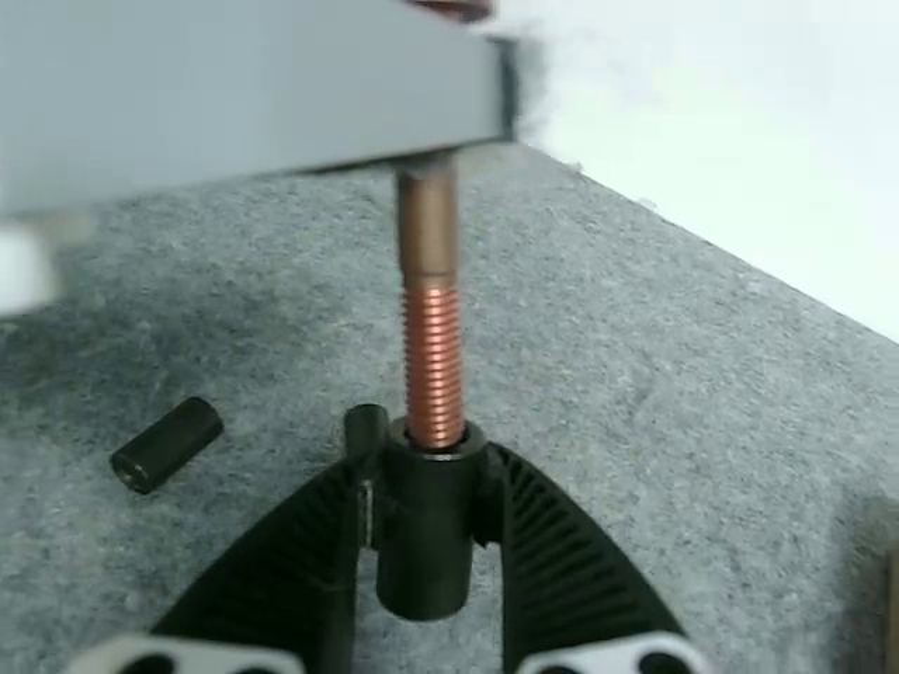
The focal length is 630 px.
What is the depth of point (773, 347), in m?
0.368
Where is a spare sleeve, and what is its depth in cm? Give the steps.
Position in the image: (166, 444)
Edges: (152, 424), (183, 465)
Size in the image = sqrt((183 - 152)^2 + (465 - 424)^2) = 51 px
True size: about 1.8 cm
Depth = focal length * true size / size in the image = 630 * 1.8 / 51 = 22.2 cm
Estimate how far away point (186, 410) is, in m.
0.227
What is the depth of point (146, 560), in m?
0.197
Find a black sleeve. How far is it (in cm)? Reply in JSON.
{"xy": [424, 549], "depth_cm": 11.9}
